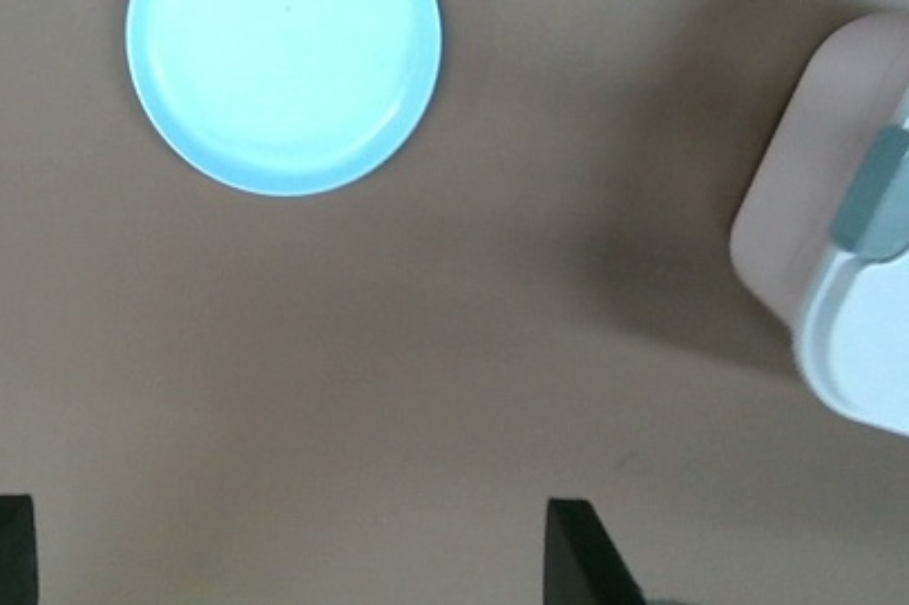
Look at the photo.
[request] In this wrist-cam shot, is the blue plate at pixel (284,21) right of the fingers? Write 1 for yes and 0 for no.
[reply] 0
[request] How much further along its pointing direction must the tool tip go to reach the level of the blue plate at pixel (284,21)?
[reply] 370 millimeters
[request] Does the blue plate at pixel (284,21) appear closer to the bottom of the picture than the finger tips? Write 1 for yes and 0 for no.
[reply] 0
